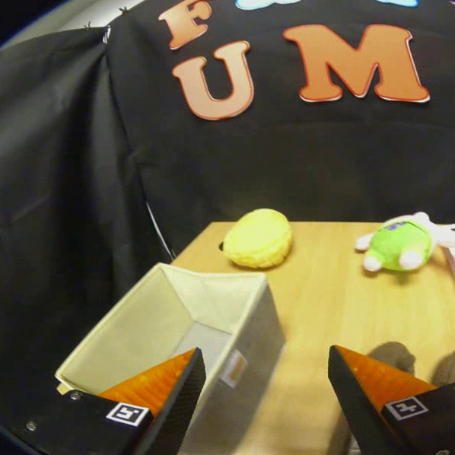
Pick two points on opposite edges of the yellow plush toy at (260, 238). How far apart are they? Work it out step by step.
Actual span ≈ 15.5 cm
Edge pixels: (223, 238), (292, 238)
Apparent span = 292 - 223 = 69 px
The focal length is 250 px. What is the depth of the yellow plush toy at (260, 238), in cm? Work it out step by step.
Distance = focal length × actual span / apparent span = 250 × 15.5 / 69 = 56.2 cm
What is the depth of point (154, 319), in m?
0.352
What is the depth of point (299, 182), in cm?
76.0
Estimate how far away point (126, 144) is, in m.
0.831
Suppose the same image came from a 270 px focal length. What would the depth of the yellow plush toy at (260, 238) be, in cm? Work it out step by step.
Distance = focal length × actual span / apparent span = 270 × 15.5 / 69 = 60.7 cm
